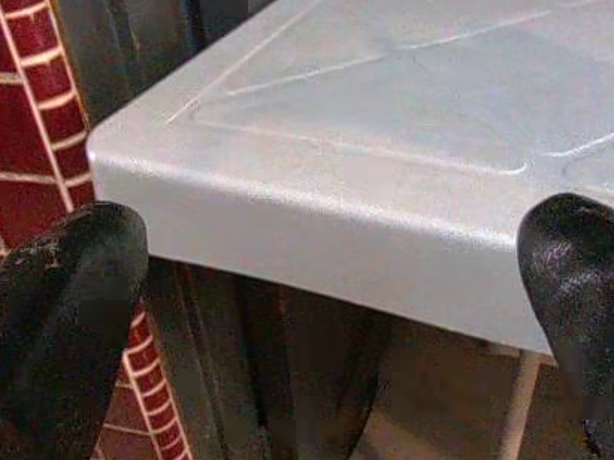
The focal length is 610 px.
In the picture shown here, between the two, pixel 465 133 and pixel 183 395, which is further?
pixel 183 395

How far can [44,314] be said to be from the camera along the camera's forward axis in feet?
0.219

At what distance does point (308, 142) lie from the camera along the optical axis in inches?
8.82

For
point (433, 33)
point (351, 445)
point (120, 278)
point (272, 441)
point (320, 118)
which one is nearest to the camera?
point (120, 278)

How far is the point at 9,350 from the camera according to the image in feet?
0.203

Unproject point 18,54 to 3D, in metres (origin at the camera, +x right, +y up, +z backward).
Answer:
(-0.113, 0.069, -0.234)

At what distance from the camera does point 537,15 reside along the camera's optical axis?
1.069ft

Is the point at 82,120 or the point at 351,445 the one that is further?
the point at 351,445

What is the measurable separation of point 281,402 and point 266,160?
39.8 centimetres

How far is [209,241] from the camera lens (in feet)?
0.728

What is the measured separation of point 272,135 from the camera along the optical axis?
230mm

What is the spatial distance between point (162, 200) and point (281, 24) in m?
0.156

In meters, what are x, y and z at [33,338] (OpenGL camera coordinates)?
(-0.029, -0.011, -0.064)

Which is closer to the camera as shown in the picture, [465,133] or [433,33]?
[465,133]

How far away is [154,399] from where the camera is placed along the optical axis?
37.8cm

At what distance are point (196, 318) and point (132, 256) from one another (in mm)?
312

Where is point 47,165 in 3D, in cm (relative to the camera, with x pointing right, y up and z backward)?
(-11.4, 2.9, -26.4)

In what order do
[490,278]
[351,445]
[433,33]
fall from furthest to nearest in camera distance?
[351,445] > [433,33] > [490,278]

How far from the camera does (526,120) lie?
22.8 centimetres

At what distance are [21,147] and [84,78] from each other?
0.133ft

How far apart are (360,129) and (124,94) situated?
0.401ft

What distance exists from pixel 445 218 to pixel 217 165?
0.270ft

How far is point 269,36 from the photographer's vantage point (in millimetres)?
317
